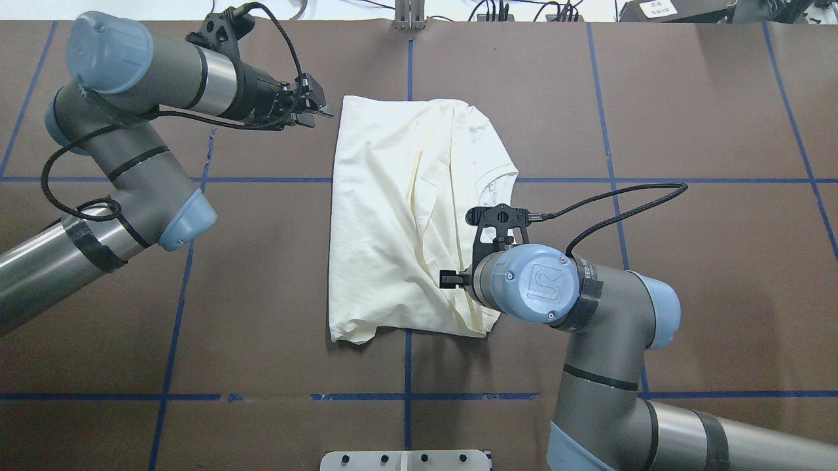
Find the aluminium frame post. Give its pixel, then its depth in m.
(409, 14), 0.991 m
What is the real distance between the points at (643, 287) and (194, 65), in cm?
53.4
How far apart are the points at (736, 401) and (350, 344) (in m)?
0.65
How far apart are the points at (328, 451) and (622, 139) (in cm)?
80.2
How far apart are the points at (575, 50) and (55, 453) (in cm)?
122.3
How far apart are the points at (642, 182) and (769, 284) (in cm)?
28.4
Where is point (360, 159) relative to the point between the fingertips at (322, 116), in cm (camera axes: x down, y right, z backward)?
4.1, 3.8, -17.0
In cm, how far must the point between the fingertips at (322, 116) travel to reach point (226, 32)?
18.7
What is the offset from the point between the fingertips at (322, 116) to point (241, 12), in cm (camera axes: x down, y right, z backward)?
-8.8, -6.7, 15.9
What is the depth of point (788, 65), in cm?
101.6
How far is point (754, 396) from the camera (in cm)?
76.2
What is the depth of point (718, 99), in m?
0.98
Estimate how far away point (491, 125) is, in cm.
93.7
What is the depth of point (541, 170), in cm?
90.5
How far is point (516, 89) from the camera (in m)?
0.98
